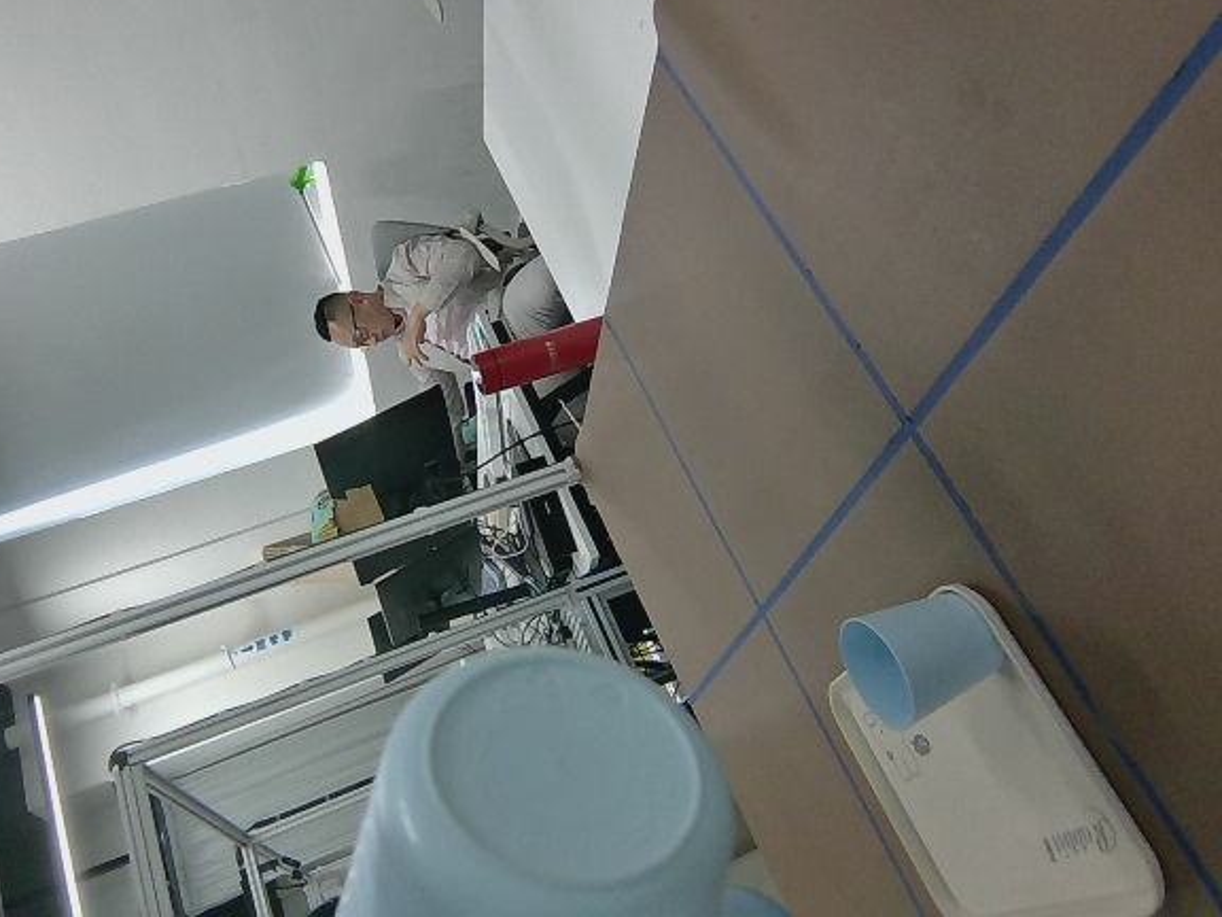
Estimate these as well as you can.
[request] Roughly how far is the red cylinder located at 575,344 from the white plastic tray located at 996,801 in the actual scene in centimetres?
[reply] 86.7 cm.
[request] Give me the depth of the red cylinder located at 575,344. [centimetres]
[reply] 144.6 cm.
